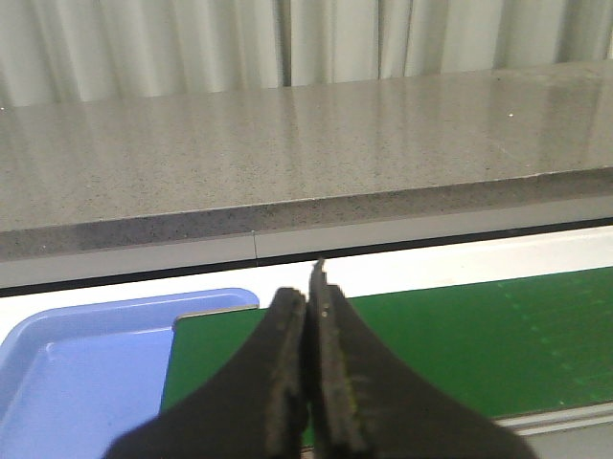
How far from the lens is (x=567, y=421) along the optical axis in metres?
0.341

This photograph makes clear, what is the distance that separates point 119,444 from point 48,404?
470 mm

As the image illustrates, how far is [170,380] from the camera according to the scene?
14.94 inches

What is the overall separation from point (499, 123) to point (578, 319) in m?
0.481

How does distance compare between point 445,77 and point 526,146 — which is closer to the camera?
point 526,146

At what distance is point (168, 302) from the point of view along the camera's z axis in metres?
0.528

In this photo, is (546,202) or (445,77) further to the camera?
(445,77)

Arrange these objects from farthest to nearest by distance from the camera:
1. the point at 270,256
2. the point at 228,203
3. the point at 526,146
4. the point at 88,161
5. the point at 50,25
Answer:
the point at 50,25, the point at 88,161, the point at 526,146, the point at 270,256, the point at 228,203

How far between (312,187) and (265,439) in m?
0.579

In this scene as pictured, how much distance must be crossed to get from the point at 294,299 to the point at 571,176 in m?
0.631

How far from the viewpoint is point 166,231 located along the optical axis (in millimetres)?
596

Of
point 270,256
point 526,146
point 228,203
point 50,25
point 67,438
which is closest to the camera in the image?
point 67,438

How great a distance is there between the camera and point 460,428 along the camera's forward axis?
6.2cm

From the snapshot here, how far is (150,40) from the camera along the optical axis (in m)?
1.123

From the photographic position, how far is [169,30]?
1146mm

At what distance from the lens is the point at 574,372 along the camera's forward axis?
36.0 centimetres

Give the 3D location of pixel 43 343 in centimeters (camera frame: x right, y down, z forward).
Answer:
(-28.6, 14.7, 51.3)

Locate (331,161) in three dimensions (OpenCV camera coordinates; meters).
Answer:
(0.038, -0.073, 0.722)

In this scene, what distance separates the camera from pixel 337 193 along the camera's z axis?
0.616 meters

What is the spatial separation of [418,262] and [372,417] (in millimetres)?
581

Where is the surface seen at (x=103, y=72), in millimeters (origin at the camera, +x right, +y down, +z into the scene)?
(-498, -333, 1158)

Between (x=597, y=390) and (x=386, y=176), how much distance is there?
0.372m

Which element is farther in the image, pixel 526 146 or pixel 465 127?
pixel 465 127
